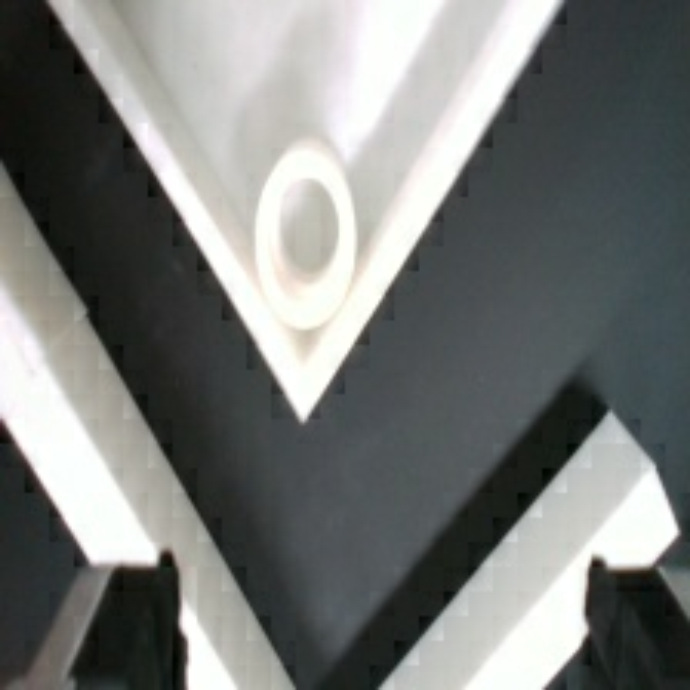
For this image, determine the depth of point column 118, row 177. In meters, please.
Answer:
Roughly 0.177m.
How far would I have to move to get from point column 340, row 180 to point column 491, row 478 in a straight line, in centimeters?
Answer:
9.9cm or so.
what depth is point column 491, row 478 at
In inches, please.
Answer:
8.0in or so.
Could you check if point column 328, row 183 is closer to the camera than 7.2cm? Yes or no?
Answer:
no
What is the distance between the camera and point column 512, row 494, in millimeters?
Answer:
Depth: 204mm.
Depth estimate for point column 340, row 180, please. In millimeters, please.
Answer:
Estimated at 155mm.
